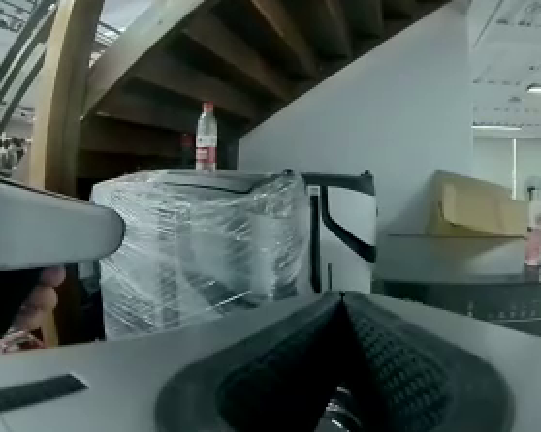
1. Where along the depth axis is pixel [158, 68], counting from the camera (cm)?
119.2 centimetres
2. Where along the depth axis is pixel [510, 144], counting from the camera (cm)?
398.9 centimetres
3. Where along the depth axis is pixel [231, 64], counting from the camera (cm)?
133.8 centimetres
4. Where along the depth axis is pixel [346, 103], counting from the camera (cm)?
192.6 centimetres
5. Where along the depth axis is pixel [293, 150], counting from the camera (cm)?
211.4 centimetres
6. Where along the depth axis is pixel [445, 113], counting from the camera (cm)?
171.7 centimetres
